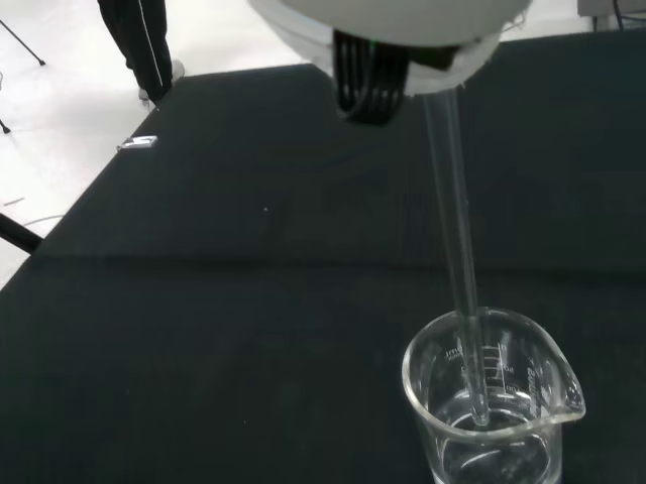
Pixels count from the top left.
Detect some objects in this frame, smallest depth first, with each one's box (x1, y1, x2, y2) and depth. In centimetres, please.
clear glass beaker: [403, 308, 585, 484], 30.4 cm
small silver object: [117, 135, 157, 151], 70.8 cm

